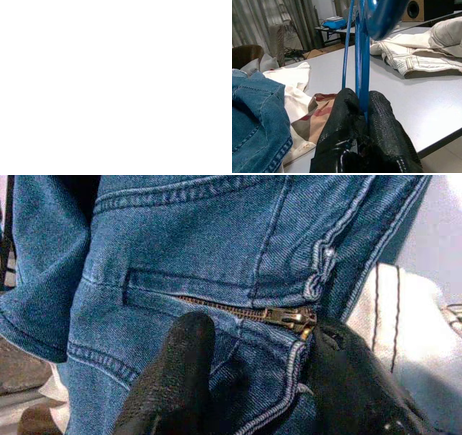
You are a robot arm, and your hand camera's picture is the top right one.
camera depth of the spot at <452, 42>: 46.8cm
estimated depth of the spot at <432, 87>: 37.9cm
camera depth of the spot at <347, 107>: 7.2cm
more distant: the spot at <263, 124> or the spot at <454, 101>: the spot at <454, 101>
the spot at <291, 118> depth estimate: 34.6cm
camera range to the spot at <280, 122>: 23.6cm
3D distance between the spot at <347, 107> and the spot at <452, 42>: 50.3cm
